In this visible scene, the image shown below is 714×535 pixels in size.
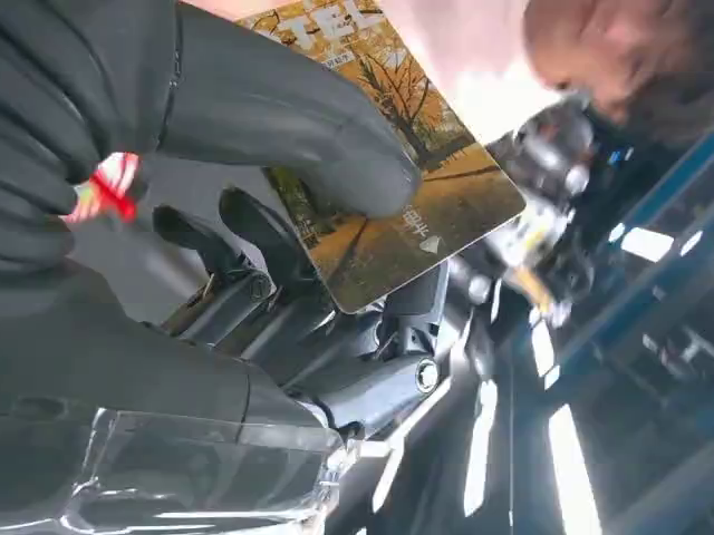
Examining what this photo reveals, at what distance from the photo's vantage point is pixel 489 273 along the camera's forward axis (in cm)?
194.7

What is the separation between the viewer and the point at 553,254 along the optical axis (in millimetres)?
1955

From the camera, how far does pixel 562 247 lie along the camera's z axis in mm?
1958

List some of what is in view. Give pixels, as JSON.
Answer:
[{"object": "golden-brown card", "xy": [421, 201]}]

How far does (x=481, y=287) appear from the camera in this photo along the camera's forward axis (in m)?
1.971

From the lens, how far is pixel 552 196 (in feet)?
6.173
